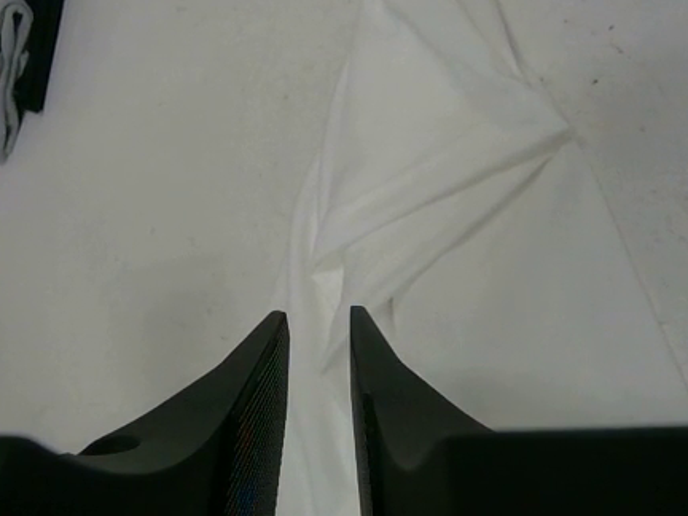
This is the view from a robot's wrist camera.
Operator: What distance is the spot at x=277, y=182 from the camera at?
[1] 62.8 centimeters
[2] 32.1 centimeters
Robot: 2
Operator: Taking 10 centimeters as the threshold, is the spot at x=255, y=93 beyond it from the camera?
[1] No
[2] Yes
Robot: 2
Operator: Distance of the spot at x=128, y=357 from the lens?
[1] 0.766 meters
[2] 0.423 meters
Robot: 2
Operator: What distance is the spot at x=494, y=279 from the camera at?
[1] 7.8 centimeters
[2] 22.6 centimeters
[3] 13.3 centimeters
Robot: 2
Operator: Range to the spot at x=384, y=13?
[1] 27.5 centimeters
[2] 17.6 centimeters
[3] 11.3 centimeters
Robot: 1
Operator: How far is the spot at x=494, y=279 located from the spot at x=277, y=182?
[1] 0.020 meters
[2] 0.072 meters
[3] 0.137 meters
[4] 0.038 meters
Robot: 3
